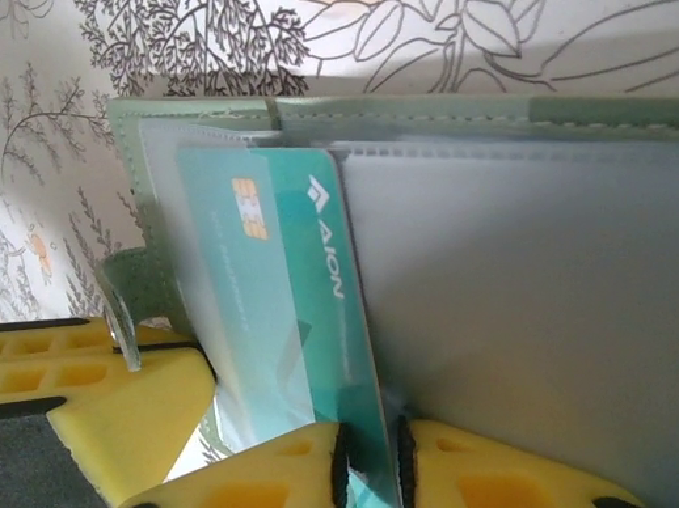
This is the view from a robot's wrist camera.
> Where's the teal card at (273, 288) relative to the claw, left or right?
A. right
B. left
B. left
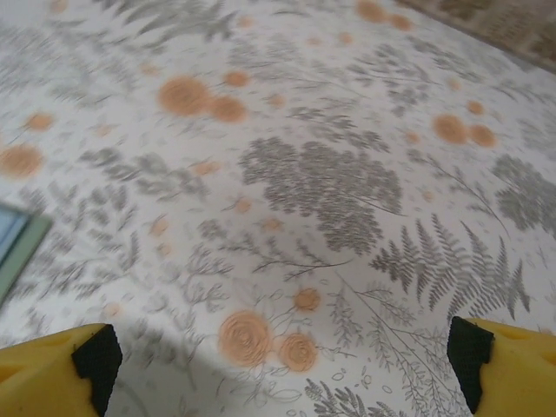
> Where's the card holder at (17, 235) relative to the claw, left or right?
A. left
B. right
A. left
